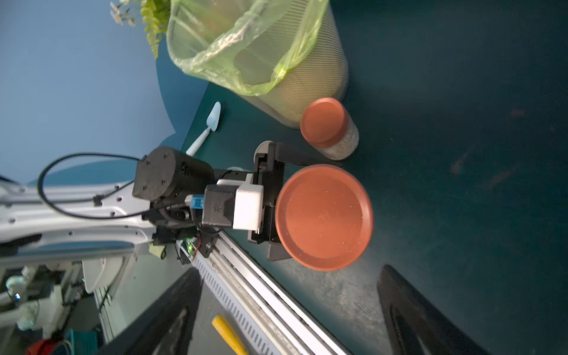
How far must the fingertips go to be at the lid at <324, 210>? Tell me briefly. The distance from the fingertips to the lid at <324, 210> is 7.3 cm.
